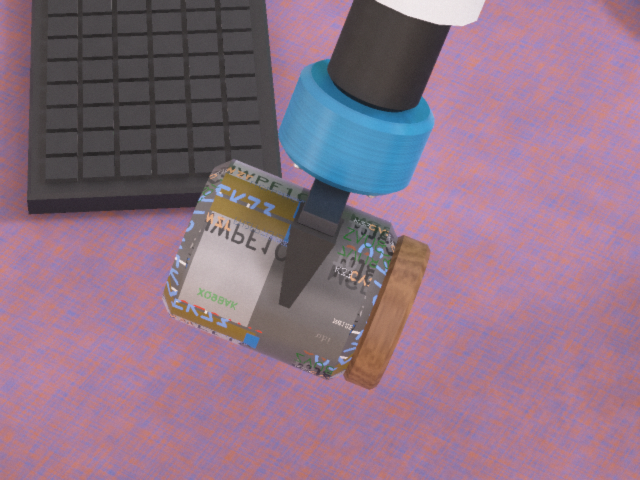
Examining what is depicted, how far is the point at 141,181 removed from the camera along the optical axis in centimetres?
113.0

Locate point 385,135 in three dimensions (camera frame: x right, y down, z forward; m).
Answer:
(0.026, -0.042, 0.885)

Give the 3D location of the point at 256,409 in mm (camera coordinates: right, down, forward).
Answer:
(-30, 80, 1041)

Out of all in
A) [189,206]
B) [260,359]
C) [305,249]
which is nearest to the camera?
[305,249]

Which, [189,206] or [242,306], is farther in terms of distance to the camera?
[189,206]

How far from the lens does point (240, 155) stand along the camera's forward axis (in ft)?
3.74

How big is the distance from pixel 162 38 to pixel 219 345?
8.43 inches

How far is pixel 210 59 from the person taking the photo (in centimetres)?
119.5

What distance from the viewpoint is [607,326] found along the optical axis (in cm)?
108.2

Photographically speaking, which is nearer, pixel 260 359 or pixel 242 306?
pixel 242 306

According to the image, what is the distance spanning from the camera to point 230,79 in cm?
118.3

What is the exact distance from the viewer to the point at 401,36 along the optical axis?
87.4 centimetres

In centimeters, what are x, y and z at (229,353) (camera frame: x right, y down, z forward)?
(-4.4, 5.5, 106.6)

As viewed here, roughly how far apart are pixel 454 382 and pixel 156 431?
0.14 meters

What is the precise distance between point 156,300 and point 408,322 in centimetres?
12.4

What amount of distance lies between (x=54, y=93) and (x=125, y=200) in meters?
0.08

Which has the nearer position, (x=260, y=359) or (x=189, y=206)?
(x=260, y=359)

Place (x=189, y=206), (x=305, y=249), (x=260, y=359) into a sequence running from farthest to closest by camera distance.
(x=189, y=206)
(x=260, y=359)
(x=305, y=249)

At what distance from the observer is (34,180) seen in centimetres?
113.0

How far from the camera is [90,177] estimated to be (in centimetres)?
112.8

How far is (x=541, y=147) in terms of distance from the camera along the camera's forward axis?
1173 millimetres

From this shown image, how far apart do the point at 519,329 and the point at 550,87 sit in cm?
18.2

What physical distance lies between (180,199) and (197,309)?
0.701 ft
